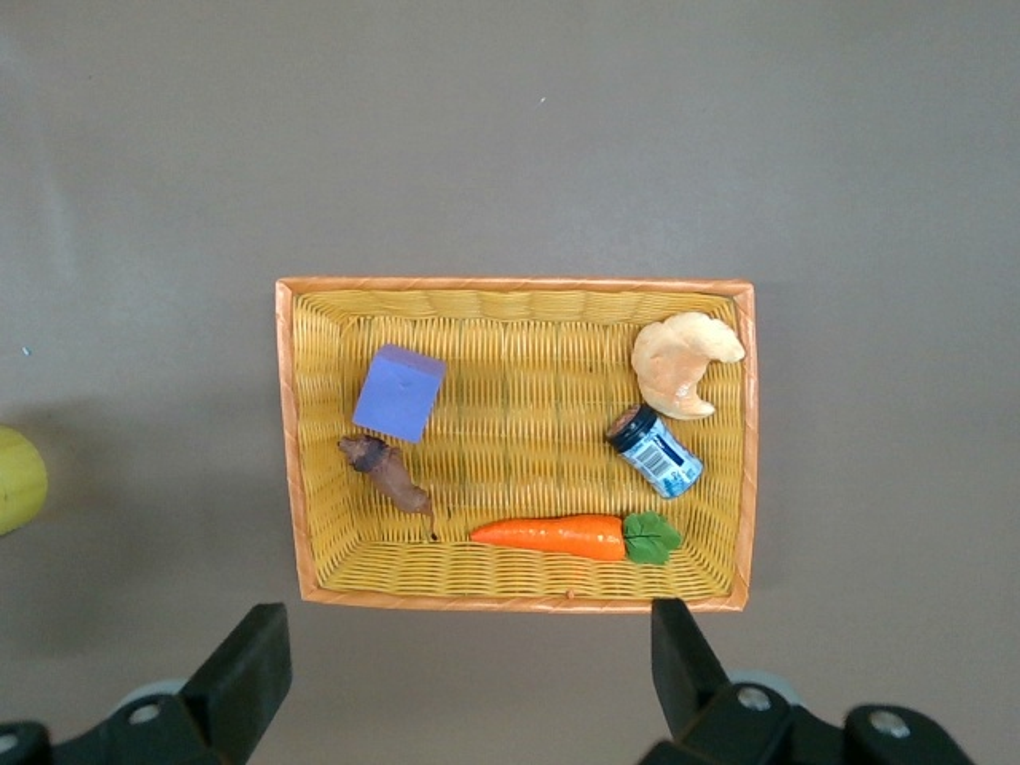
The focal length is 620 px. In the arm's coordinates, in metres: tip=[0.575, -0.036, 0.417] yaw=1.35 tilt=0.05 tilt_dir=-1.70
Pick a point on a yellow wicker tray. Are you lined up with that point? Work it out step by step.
Yellow wicker tray: pixel (533, 349)
Going straight down, the gripper lands at: (520, 395)
Error right in the picture ≈ 0.012 m
Error up in the picture ≈ 0.043 m
Picture right, in the arm's axes = (cos(yaw), sin(yaw)) = (cos(1.35), sin(1.35)) = (0.219, 0.976)
Picture up, in the arm's axes = (-sin(yaw), cos(yaw)) = (-0.976, 0.219)
Move = error right × picture right + error up × picture up = 0.012 × (0.219, 0.976) + 0.043 × (-0.976, 0.219) = (-0.039, 0.021) m
Target = tip + move = (0.575, -0.036) + (-0.039, 0.021) = (0.536, -0.015) m
Length of the move = √((-0.039)² + 0.021²) = 0.044 m
Lined up (within 0.02 m)? 0.044 ≥ 0.02, so no
